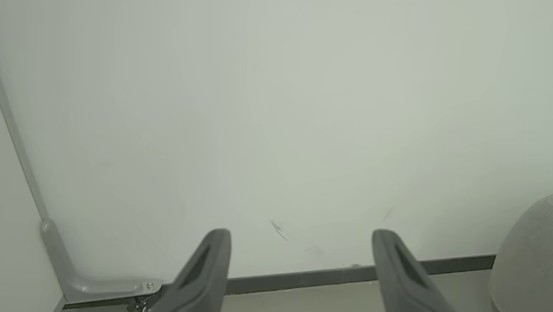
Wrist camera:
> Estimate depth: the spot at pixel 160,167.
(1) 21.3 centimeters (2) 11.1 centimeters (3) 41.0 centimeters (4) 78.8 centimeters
4
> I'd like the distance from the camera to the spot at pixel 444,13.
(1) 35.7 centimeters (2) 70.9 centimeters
2
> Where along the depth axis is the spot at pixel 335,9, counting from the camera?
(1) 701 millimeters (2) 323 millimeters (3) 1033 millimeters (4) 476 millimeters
1
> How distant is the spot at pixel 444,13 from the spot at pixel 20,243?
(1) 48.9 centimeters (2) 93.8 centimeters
2
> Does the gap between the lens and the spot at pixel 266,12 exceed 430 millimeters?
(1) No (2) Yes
2
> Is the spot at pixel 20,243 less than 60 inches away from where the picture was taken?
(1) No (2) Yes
2
